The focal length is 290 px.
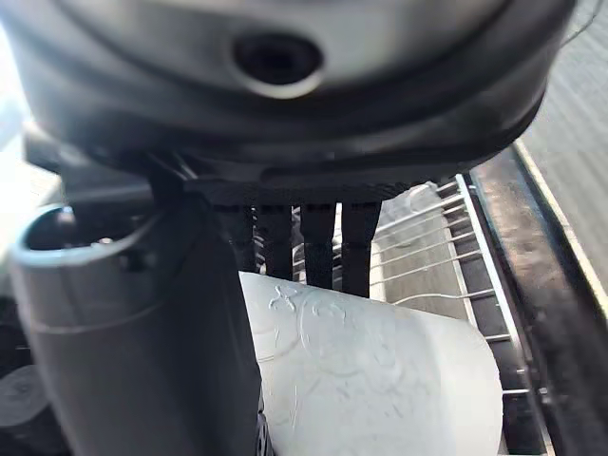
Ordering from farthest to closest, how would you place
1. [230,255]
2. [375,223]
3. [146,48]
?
1. [375,223]
2. [230,255]
3. [146,48]

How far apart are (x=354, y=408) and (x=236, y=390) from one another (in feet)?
0.150

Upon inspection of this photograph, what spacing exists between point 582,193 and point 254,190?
861mm

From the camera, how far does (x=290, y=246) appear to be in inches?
5.49

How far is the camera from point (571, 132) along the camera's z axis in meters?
0.694

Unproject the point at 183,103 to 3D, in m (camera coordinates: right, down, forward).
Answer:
(-0.019, -0.022, 0.046)

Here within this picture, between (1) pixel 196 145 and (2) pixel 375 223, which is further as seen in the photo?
(2) pixel 375 223

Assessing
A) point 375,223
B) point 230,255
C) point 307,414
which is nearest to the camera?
point 230,255

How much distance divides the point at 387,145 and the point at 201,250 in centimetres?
4.1

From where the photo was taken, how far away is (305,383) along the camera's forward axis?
8.8cm

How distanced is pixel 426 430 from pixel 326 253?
7.5 cm

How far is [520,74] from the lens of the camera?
0.047 metres

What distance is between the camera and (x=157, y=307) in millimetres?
48

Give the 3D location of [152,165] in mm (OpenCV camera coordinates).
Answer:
(-27, -13, 52)

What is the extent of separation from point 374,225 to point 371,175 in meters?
0.058

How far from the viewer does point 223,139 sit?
0.051 m

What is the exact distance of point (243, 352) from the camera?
66 millimetres

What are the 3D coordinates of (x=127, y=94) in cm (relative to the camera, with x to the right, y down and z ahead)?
(-2.7, -2.2, 4.4)

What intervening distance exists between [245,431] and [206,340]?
2.9 centimetres

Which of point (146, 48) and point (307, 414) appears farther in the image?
point (307, 414)

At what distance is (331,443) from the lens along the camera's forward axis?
85 millimetres

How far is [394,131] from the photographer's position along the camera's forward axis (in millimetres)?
53

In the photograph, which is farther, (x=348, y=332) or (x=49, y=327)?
(x=348, y=332)
